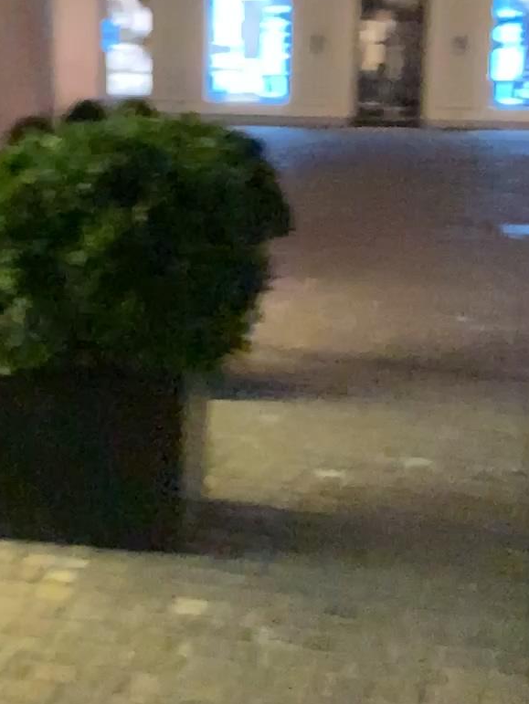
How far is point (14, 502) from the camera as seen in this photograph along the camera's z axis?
3630mm

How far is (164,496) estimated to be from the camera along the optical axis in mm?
3562

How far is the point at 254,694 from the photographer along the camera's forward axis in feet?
9.37

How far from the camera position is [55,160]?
11.5 feet

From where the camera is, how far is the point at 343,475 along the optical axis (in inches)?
169

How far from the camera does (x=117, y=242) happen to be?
3.32m

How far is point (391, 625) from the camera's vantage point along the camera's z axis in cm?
324

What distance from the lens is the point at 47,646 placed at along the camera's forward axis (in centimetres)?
300

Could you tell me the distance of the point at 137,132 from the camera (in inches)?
143
